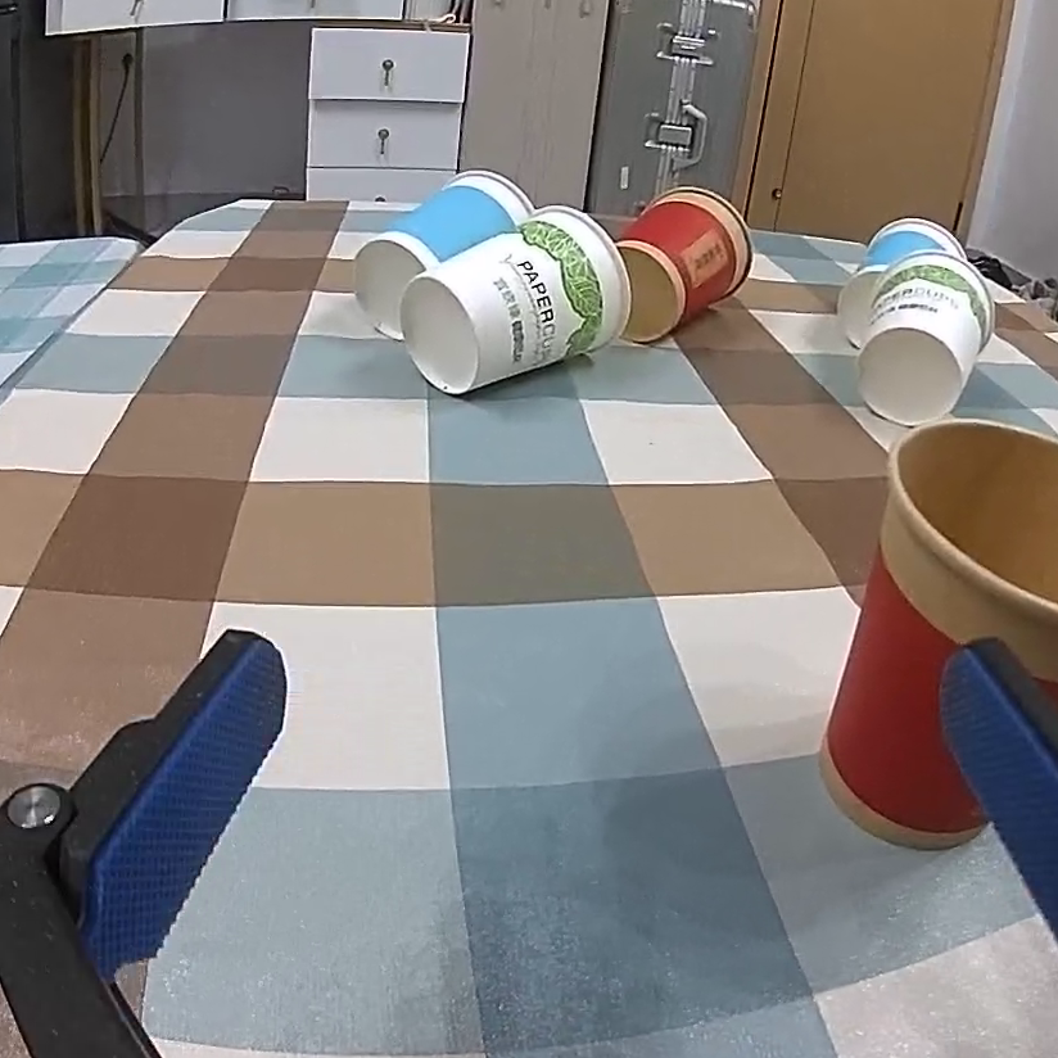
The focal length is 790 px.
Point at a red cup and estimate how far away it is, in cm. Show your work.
Pixel: (685, 251)
Edge pixels: (643, 212), (704, 309)
Size in the image = sqrt((704 - 643)**2 + (309 - 212)**2) = 115 px
Real size ~ 6.4 cm
Depth = focal length * real size / size in the image = 790 * 6.4 / 115 = 44.0 cm
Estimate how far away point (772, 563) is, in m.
0.259
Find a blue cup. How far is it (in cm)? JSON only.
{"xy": [471, 209], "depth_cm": 38.4}
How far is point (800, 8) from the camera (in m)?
2.239
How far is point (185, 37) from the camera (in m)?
1.760
